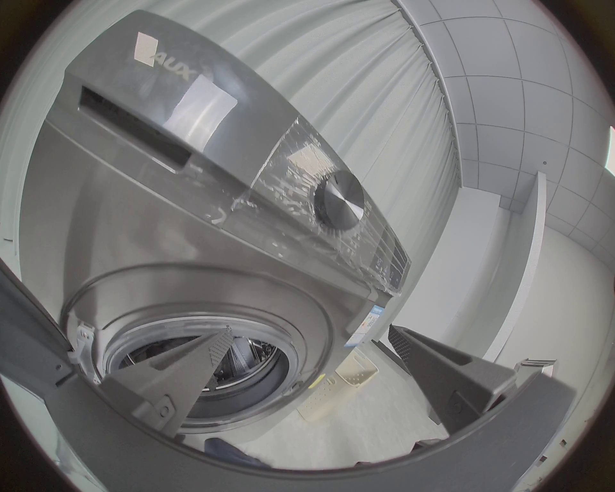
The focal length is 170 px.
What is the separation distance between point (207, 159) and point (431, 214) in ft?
7.171

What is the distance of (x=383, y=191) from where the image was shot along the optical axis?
3.418 feet

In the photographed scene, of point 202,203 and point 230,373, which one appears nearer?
point 202,203

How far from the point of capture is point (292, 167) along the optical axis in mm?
135

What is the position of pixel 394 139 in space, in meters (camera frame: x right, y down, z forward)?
(0.607, -0.736, 0.946)

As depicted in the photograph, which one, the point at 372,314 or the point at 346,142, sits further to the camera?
the point at 346,142

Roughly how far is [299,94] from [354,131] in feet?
1.166

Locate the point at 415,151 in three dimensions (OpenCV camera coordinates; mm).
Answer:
(899, -780, 1110)

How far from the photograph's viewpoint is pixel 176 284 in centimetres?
13.0

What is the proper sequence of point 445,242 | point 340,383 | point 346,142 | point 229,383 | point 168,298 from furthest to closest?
1. point 445,242
2. point 346,142
3. point 340,383
4. point 229,383
5. point 168,298

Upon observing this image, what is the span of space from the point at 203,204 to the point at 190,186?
0.017m

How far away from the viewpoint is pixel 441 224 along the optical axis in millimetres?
1954

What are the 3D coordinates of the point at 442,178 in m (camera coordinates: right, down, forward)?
(1.627, -0.810, 1.563)

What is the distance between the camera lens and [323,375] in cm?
33.9

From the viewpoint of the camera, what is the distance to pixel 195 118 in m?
0.082

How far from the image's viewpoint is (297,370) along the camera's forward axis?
0.922 ft

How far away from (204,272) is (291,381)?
30.9 centimetres

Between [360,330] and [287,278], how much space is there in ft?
0.847

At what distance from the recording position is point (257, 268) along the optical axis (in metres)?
0.157

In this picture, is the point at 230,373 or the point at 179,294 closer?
the point at 179,294

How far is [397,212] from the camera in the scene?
1.211 m

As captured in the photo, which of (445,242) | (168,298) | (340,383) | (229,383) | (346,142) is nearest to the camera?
(168,298)

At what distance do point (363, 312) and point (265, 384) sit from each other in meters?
0.268
